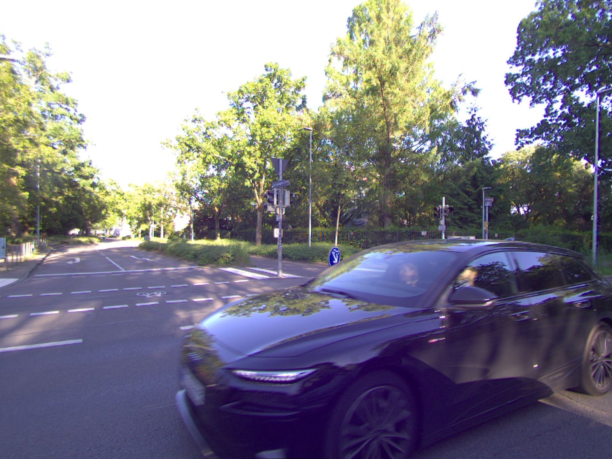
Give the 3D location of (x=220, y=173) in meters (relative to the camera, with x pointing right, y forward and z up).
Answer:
(-8.82, 38.31, 5.48)

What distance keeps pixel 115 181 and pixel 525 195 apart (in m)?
65.8

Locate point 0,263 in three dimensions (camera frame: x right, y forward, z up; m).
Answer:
(-13.37, 16.02, -1.44)

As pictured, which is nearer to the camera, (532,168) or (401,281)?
(401,281)

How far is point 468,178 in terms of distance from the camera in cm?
2977

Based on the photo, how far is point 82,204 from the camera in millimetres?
62558

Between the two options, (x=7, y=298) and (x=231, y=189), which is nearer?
(x=7, y=298)

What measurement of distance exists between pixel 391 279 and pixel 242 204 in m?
46.9

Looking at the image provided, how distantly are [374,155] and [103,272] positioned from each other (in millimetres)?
20211

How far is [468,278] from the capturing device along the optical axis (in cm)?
474

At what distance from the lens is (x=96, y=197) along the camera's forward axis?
6593 centimetres

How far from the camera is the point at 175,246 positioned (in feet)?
76.2

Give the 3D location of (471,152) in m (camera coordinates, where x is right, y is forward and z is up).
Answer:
(13.18, 30.52, 5.93)

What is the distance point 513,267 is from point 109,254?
25752 mm

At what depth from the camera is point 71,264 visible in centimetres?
1786

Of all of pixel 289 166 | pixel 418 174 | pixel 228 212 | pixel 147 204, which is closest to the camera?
pixel 418 174

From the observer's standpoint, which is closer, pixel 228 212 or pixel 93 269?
pixel 93 269

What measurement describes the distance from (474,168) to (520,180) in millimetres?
20535

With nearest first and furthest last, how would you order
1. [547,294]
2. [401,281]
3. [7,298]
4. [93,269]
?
[547,294] < [401,281] < [7,298] < [93,269]

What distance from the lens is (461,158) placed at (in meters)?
25.7

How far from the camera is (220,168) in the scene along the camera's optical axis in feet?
138

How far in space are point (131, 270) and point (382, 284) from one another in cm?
1412

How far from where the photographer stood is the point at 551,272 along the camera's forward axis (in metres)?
3.69
